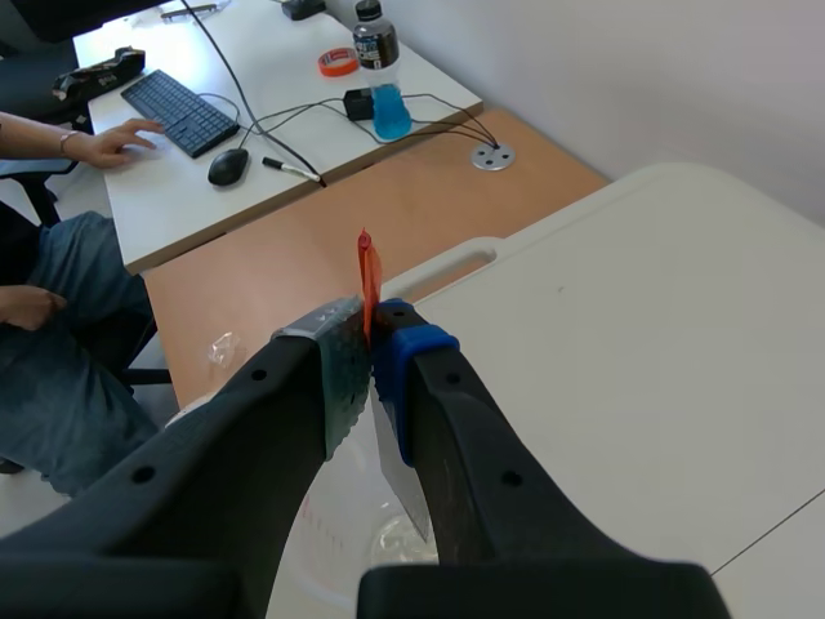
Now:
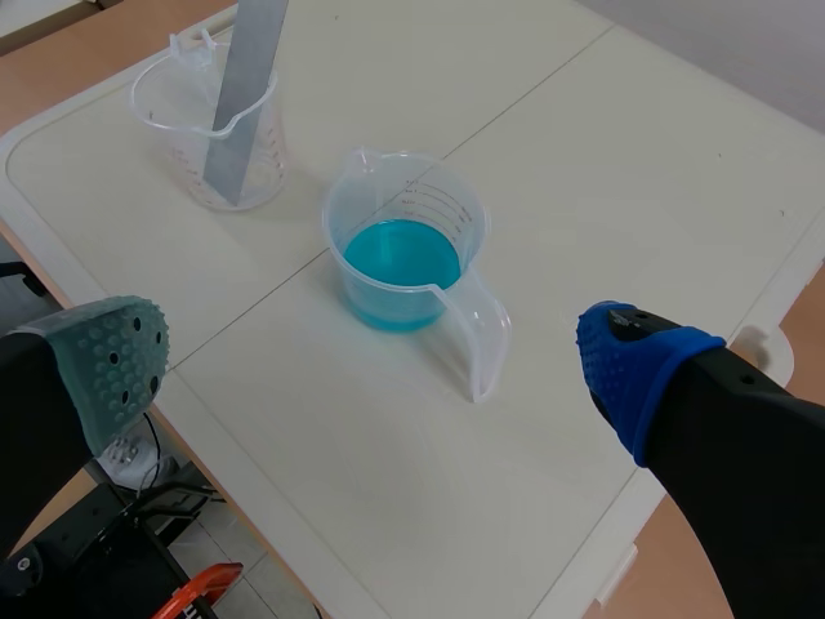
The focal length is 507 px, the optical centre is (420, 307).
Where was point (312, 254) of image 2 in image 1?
out of view
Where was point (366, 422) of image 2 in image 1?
out of view
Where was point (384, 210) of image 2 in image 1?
out of view
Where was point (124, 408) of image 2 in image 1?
on the gripper
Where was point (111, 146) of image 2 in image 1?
hidden
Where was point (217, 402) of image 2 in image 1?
out of view
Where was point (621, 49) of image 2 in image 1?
out of view
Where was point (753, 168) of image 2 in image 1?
out of view
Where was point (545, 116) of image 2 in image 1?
out of view
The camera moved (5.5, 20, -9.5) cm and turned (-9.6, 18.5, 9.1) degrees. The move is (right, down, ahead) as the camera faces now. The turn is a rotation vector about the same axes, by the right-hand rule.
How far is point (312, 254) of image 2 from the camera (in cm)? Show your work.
In image 1: out of view, so can't triangulate
Depth by eye: about 37.3 cm
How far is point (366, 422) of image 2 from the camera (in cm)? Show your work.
In image 1: out of view, so can't triangulate
Depth by eye: about 32.0 cm
